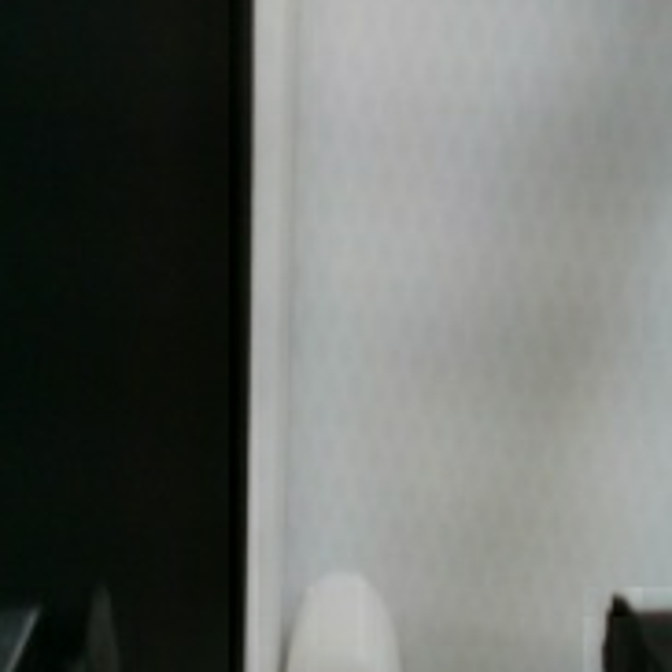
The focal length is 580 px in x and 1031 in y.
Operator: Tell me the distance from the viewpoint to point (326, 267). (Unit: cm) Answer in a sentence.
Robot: Point (326, 267) is at a depth of 16.4 cm.
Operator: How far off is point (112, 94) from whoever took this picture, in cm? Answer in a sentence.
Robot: The z-distance from the camera to point (112, 94) is 16.1 cm.
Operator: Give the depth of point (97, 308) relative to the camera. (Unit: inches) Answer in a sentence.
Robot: Point (97, 308) lies at roughly 6.7 in from the camera.
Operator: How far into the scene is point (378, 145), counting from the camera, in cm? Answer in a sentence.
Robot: Relative to the camera, point (378, 145) sits at a depth of 15.9 cm.
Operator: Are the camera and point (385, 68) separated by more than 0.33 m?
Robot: No.
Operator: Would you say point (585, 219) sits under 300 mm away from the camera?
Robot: Yes.
